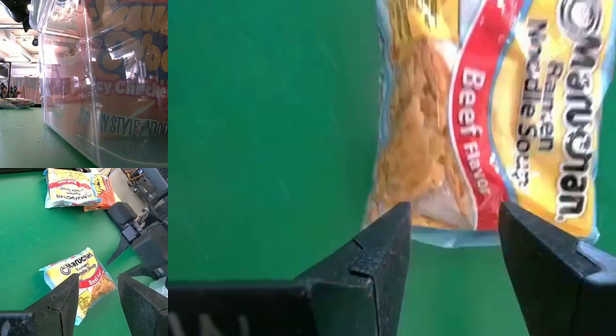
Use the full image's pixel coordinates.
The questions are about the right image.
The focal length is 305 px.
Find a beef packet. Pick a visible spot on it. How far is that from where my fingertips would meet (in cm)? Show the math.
Where the fingertips would meet: at (462, 220), depth: about 10.9 cm
Beef packet: at (499, 121), depth: about 12.4 cm
Ahead = object depth - fingertip depth = 12.4 - 10.9 = 1.5 cm
Right of the fingertips: about 1.7 cm
Down from the fingertips: about -3.7 cm
Straight-line distance = sqrt(ahead^2 + right^2 + down^2) = sqrt(1.5^2 + 1.7^2 + (-3.7)^2) = 4.3 cm
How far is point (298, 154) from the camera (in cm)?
17.4
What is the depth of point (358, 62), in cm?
16.3
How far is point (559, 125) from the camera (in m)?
0.13
